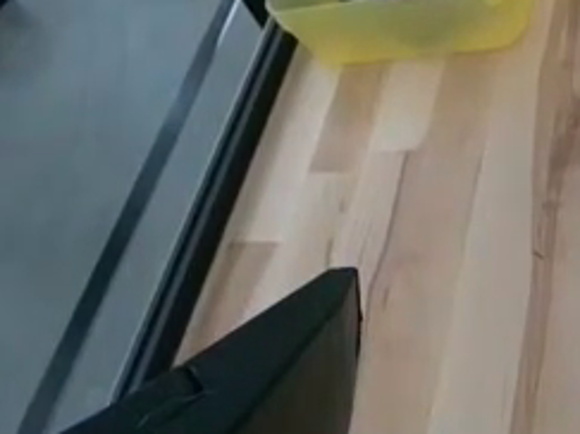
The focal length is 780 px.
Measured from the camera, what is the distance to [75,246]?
2.208m

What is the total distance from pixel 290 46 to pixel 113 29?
2224 millimetres

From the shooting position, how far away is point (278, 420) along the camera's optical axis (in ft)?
0.250

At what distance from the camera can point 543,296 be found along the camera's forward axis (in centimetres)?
40.6

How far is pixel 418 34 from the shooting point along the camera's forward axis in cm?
53.3

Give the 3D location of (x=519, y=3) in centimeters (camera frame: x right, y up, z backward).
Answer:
(15.5, 14.6, -50.3)

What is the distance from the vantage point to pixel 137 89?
2464 millimetres

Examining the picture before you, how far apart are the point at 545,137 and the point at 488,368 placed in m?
0.151

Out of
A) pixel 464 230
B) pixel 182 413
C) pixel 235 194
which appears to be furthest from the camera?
pixel 235 194

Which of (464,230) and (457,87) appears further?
(457,87)

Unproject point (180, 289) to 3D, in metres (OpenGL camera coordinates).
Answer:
(-0.068, -0.046, -0.535)

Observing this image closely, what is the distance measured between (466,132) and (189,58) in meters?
2.006

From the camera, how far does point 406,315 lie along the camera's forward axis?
448 mm

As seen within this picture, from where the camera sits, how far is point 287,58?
62.9cm

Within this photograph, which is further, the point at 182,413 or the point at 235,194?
the point at 235,194

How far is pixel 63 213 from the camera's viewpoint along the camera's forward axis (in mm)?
2312

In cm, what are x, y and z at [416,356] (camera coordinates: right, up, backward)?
(7.1, -7.7, -43.0)

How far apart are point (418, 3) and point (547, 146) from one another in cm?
13.1

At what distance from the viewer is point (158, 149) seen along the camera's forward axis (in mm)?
2247

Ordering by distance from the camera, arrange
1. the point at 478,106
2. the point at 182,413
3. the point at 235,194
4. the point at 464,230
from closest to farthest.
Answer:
the point at 182,413, the point at 464,230, the point at 478,106, the point at 235,194

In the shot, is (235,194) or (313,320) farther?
(235,194)

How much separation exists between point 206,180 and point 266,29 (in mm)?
146

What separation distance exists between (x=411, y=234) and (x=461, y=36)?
5.87 inches
